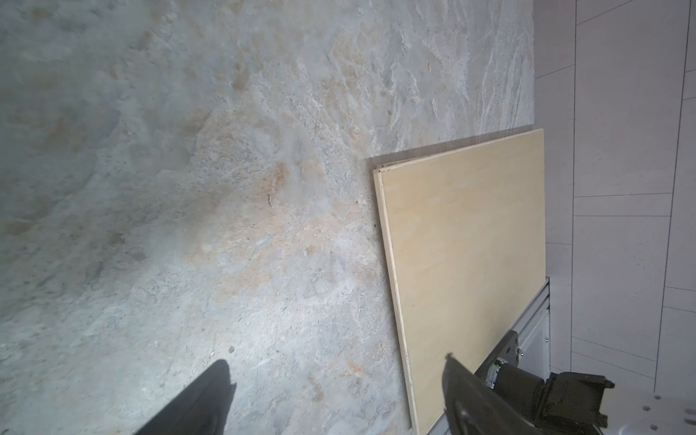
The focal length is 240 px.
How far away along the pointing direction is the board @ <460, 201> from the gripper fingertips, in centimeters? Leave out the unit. 22.2
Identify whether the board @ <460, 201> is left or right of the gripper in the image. right
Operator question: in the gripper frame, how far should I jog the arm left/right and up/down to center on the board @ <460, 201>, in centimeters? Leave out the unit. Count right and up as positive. 15.2, -2.4
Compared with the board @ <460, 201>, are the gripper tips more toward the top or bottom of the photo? bottom
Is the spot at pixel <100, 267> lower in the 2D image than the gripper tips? no
